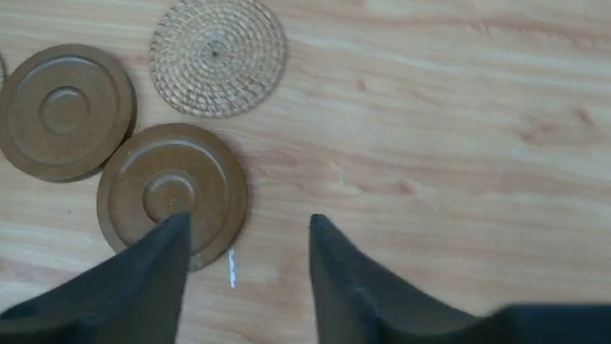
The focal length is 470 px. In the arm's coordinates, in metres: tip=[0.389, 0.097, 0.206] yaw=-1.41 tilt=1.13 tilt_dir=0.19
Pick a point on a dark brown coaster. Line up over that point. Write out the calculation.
Dark brown coaster: at (177, 167)
Where the gripper would land: (273, 261)
Offset right in the image ≈ -0.070 m
Offset up in the image ≈ 0.067 m
Image right, in the arm's axes = (cos(yaw), sin(yaw)) = (cos(-1.41), sin(-1.41)) = (0.160, -0.987)
Image up, in the arm's axes = (-sin(yaw), cos(yaw)) = (0.987, 0.160)
Move = offset right × image right + offset up × image up = -0.070 × (0.160, -0.987) + 0.067 × (0.987, 0.160) = (0.055, 0.080) m
Goal = tip + move = (0.389, 0.097) + (0.055, 0.080) = (0.444, 0.177) m
Distance to move = √(0.055² + 0.080²) = 0.097 m
Lined up before the move (within 0.02 m)? 0.097 ≥ 0.02, so no
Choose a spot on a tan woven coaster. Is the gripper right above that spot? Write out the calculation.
Tan woven coaster: at (219, 43)
Where the gripper would land: (273, 261)
Offset right in the image ≈ -0.042 m
Offset up in the image ≈ 0.167 m
Image right, in the arm's axes = (cos(yaw), sin(yaw)) = (cos(-1.41), sin(-1.41)) = (0.160, -0.987)
Image up, in the arm's axes = (-sin(yaw), cos(yaw)) = (0.987, 0.160)
Move = offset right × image right + offset up × image up = -0.042 × (0.160, -0.987) + 0.167 × (0.987, 0.160) = (0.158, 0.068) m
Goal = tip + move = (0.389, 0.097) + (0.158, 0.068) = (0.547, 0.165) m
Distance to move = √(0.158² + 0.068²) = 0.172 m
Lined up (within 0.02 m)? 0.172 ≥ 0.02, so no
